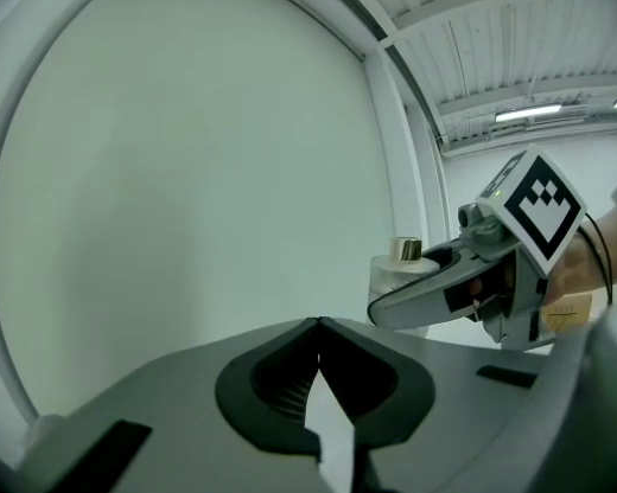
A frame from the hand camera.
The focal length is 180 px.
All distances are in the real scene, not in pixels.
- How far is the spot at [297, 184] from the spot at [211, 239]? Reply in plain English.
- About 29 centimetres, straight-line.
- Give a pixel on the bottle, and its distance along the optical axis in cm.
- [400, 271], 14 centimetres
